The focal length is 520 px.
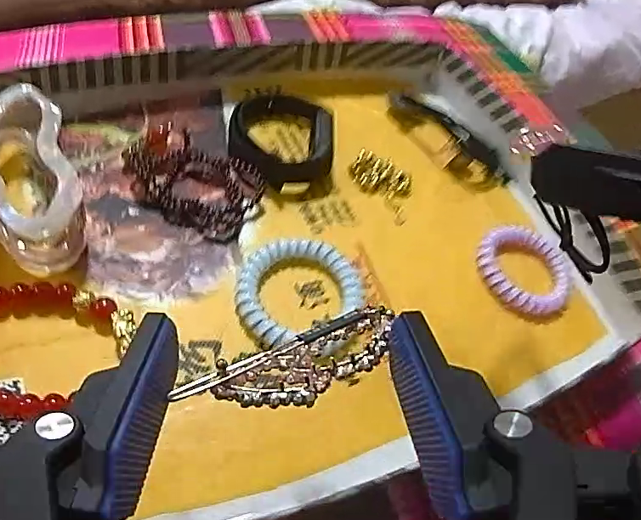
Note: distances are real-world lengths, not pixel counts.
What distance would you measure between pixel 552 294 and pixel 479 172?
9.2 cm

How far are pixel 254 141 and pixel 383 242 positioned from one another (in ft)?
0.259

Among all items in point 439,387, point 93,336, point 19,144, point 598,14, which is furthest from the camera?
point 598,14

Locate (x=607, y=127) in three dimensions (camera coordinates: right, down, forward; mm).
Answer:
(490, -206, 768)

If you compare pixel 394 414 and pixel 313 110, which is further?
pixel 313 110

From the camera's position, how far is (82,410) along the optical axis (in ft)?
0.281

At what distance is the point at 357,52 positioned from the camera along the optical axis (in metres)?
0.308

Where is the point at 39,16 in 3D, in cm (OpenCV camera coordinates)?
(-25.3, -21.3, 38.2)

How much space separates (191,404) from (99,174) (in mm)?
124

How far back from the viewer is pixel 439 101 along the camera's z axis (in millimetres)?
335

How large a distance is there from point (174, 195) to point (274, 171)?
48 mm

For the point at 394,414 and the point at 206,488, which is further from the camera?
the point at 394,414

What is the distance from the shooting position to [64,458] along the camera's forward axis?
0.243 ft

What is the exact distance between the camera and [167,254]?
21.6 centimetres

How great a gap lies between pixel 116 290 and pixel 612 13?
35.85 inches

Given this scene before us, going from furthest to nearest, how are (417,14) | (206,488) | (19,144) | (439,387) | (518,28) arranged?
(518,28)
(417,14)
(19,144)
(206,488)
(439,387)

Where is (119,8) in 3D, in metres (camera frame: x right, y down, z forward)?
(-0.184, -0.228, 0.413)

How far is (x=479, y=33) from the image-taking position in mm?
428

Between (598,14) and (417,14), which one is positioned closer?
(417,14)

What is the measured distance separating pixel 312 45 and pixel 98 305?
0.198 m

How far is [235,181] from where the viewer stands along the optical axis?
0.247 m

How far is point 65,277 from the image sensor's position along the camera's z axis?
19.8 cm

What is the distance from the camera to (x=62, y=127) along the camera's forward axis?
251mm
